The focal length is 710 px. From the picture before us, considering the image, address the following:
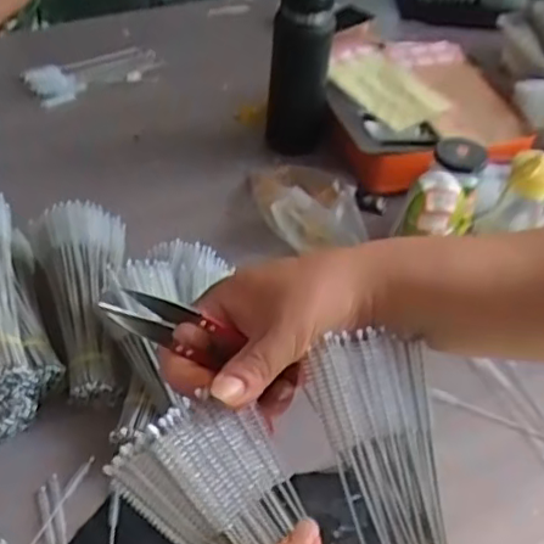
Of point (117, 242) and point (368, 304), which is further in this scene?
point (117, 242)

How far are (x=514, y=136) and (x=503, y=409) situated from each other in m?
0.494

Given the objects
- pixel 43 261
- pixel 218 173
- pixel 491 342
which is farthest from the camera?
pixel 218 173

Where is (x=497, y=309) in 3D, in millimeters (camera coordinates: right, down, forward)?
(118, 20, 370)

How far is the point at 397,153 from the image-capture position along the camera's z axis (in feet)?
3.191

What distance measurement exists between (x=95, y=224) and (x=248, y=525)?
0.546 m

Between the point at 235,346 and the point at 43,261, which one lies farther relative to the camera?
the point at 43,261

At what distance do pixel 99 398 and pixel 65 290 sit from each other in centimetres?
12.6

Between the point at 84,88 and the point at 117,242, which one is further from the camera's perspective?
the point at 84,88

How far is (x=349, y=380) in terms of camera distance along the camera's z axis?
354 millimetres

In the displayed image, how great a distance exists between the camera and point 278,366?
0.338 metres

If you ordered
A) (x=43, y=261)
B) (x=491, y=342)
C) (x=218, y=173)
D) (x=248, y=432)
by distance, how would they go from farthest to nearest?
(x=218, y=173) → (x=43, y=261) → (x=491, y=342) → (x=248, y=432)

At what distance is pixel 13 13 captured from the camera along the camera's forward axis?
50.98 inches

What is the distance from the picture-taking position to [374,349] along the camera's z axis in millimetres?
368

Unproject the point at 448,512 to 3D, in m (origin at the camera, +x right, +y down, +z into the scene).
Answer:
(0.171, 0.233, 0.674)

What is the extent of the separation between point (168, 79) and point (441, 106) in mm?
422

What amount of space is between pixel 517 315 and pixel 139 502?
21.4cm

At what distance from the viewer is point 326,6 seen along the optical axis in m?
0.902

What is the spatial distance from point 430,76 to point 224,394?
103.8 centimetres

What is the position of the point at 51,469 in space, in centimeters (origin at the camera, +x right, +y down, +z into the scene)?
(-20.9, 18.7, 66.0)

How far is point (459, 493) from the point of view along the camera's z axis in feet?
2.266

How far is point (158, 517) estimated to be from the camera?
1.037ft

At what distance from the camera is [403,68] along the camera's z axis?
116.5 cm
